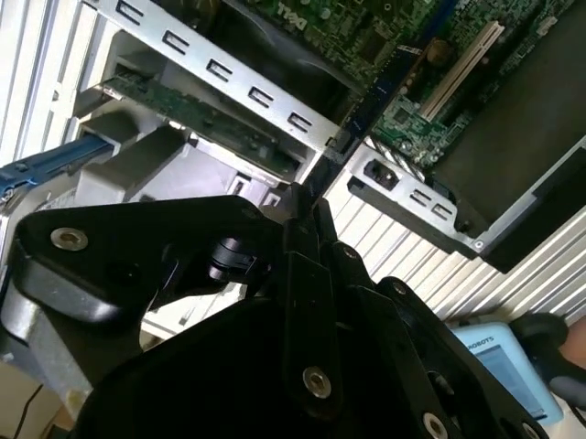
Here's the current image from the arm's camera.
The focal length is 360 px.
**Question:** Identify whichever of the spot at <186, 140> and the ram at <374, 97> lies farther from the camera.
**Answer:** The spot at <186, 140>.

**Question:** The spot at <150, 49> closer than 0.1 meters to the lens? Answer yes or no.
**Answer:** no

**Question:** distance camera the spot at <64, 195>
**Answer:** Roughly 0.290 meters from the viewpoint.

**Question:** In terms of distance from the camera, by what margin does the spot at <553, 374> exceed the spot at <495, 423>?
**Answer:** Just about 0.337 meters.

**Question:** What's the depth to the spot at <16, 127>?
**Answer:** 0.360 meters, roughly.

**Question:** From where this photo was taken, how far away is the spot at <378, 297>?
**Answer:** It's roughly 0.095 meters from the lens.

